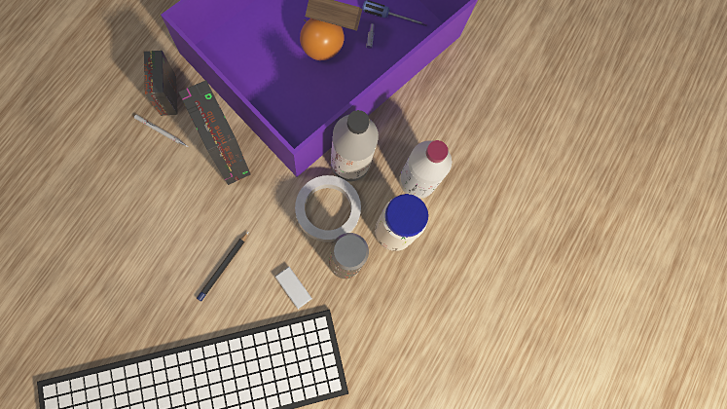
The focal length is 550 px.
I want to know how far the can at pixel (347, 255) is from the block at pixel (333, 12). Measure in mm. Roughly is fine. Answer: roughly 382 mm
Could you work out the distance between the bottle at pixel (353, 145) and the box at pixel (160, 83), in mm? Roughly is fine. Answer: roughly 320 mm
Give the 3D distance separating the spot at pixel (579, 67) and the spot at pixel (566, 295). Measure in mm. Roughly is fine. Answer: roughly 422 mm
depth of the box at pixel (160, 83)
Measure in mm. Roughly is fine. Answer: roughly 849 mm
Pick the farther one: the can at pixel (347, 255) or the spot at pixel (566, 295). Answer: the spot at pixel (566, 295)
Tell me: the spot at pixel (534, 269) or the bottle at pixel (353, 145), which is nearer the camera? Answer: the bottle at pixel (353, 145)
